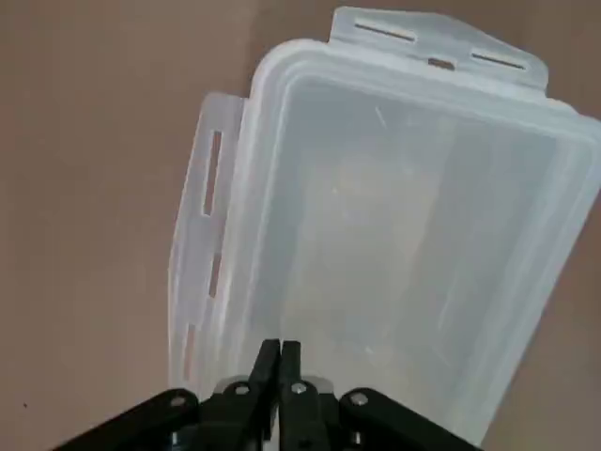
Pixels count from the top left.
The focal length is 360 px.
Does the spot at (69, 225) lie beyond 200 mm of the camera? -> Yes
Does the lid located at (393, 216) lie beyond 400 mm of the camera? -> No
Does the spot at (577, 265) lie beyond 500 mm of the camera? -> No
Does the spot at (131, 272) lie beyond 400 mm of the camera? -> No
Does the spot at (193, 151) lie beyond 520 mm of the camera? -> No
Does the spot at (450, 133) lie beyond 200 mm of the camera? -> Yes
